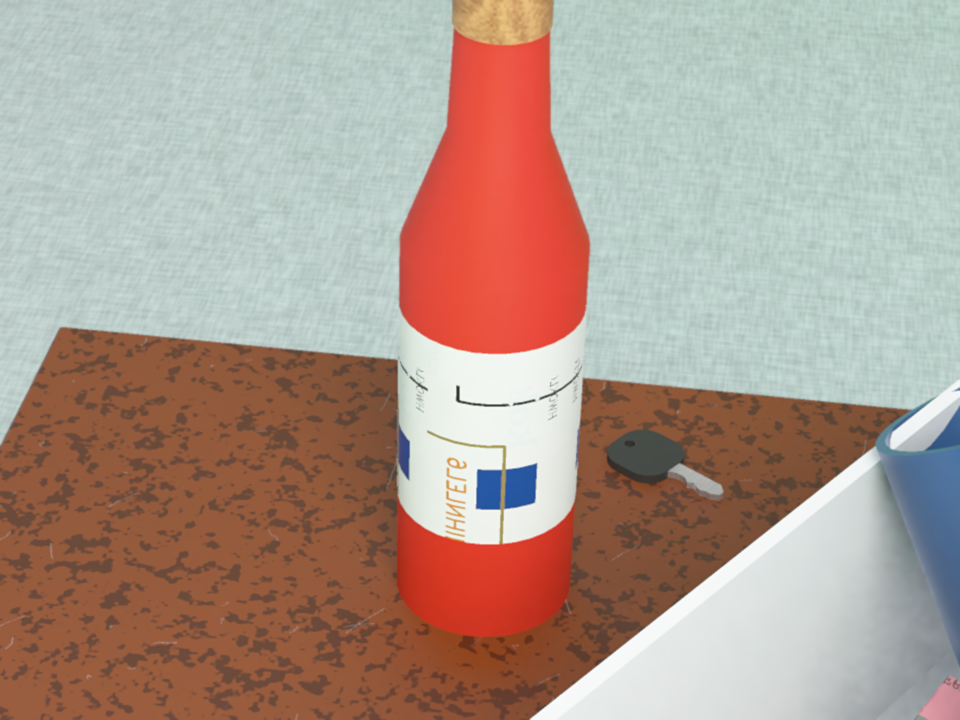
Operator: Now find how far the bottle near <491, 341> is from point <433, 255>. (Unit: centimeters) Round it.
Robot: 3 cm
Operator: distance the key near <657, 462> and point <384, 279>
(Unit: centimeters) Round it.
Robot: It's about 158 cm.
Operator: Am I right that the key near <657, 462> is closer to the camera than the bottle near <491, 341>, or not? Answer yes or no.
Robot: no
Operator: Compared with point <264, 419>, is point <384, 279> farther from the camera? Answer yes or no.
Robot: yes
